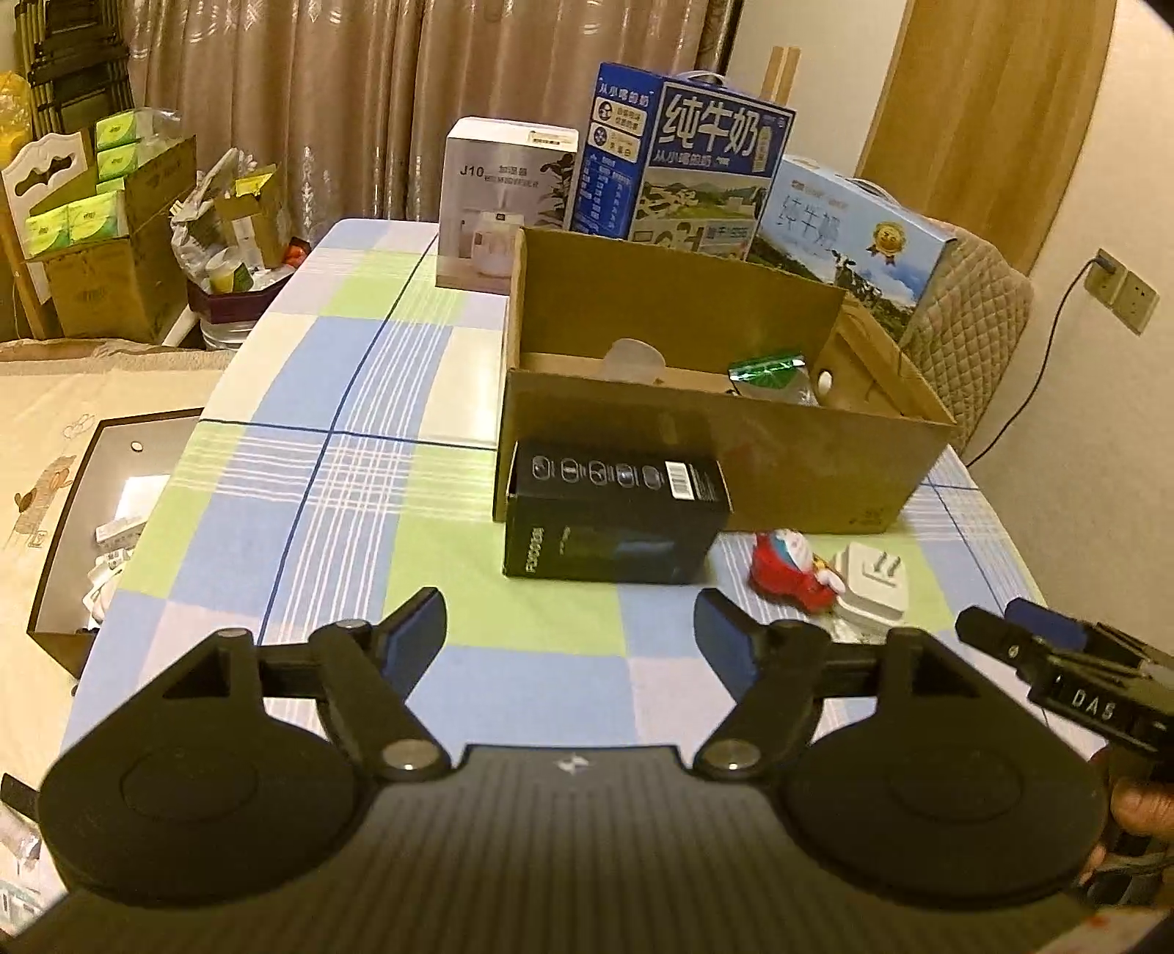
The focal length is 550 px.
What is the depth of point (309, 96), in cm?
116.4
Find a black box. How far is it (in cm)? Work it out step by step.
Pixel: (613, 518)
Opposite edges: (507, 507), (725, 523)
Size in the image = sqrt((725 - 507)^2 + (523 - 507)^2) = 219 px
Physical size ≈ 12.8 cm
Distance from the camera = focal length * physical size / size in the image = 550 * 12.8 / 219 = 32.1 cm
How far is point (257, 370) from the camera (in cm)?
43.9
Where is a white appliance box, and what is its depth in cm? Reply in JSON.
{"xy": [507, 199], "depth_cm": 51.6}
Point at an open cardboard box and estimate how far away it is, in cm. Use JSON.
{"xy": [705, 456], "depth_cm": 33.6}
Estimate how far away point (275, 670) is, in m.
0.083
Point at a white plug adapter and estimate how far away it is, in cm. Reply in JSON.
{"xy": [874, 584], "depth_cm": 34.7}
